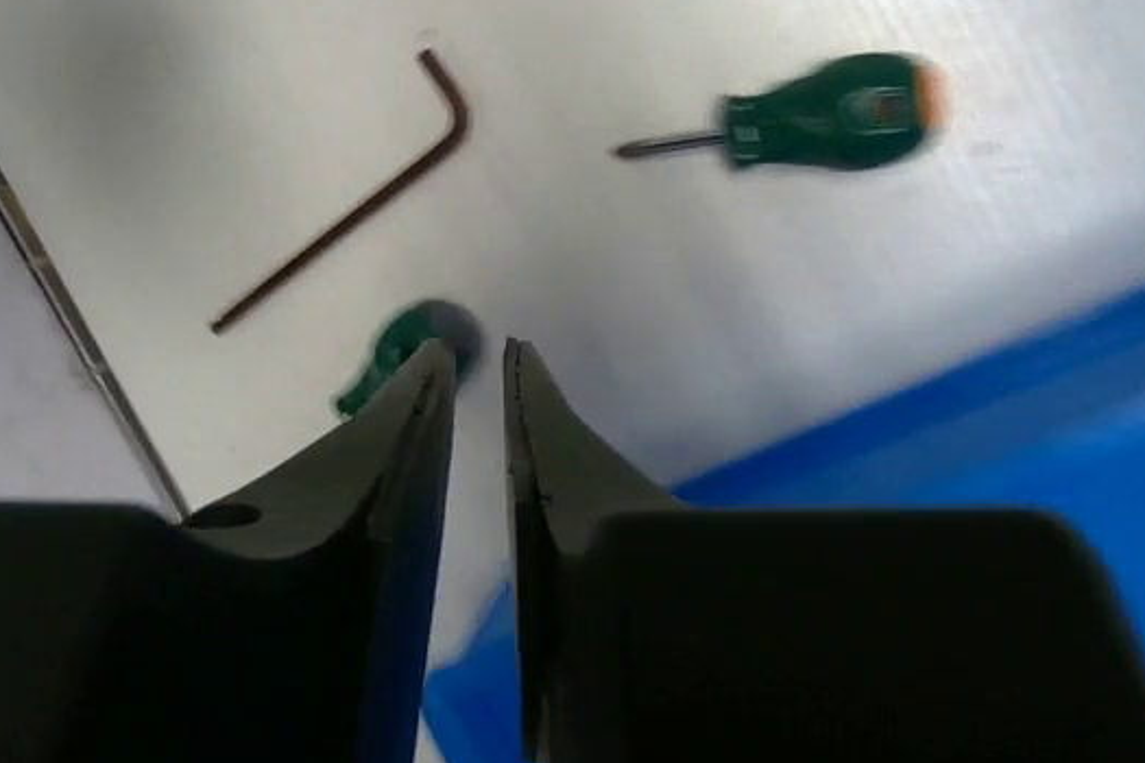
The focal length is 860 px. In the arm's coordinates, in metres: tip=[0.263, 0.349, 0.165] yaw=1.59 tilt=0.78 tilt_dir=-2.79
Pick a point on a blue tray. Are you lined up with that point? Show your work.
Blue tray: pixel (1085, 424)
Spot straight below the gripper: (632, 244)
Gap right in the picture ≈ 0.119 m
Gap up in the picture ≈ -0.024 m
Picture right, in the arm's axes = (cos(yaw), sin(yaw)) = (cos(1.59), sin(1.59)) = (-0.019, 1.000)
Picture up, in the arm's axes = (-sin(yaw), cos(yaw)) = (-1.000, -0.019)
Move = gap right × picture right + gap up × picture up = 0.119 × (-0.019, 1.000) + (-0.024) × (-1.000, -0.019) = (0.022, 0.119) m
New position = tip + move = (0.263, 0.349) + (0.022, 0.119) = (0.285, 0.468) m
Distance to move = √(0.022² + 0.119²) = 0.121 m
Lined up (within 0.02 m)? 0.121 ≥ 0.02, so no
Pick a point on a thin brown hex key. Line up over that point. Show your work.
Thin brown hex key: pixel (450, 142)
Spot straight below the gripper: (632, 244)
Gap right in the picture ≈ -0.066 m
Gap up in the picture ≈ 0.033 m
Picture right, in the arm's axes = (cos(yaw), sin(yaw)) = (cos(1.59), sin(1.59)) = (-0.019, 1.000)
Picture up, in the arm's axes = (-sin(yaw), cos(yaw)) = (-1.000, -0.019)
Move = gap right × picture right + gap up × picture up = -0.066 × (-0.019, 1.000) + 0.033 × (-1.000, -0.019) = (-0.032, -0.067) m
New position = tip + move = (0.263, 0.349) + (-0.032, -0.067) = (0.231, 0.282) m
Distance to move = √((-0.032)² + (-0.067)²) = 0.074 m
Lined up already (within 0.02 m)? 0.074 ≥ 0.02, so no
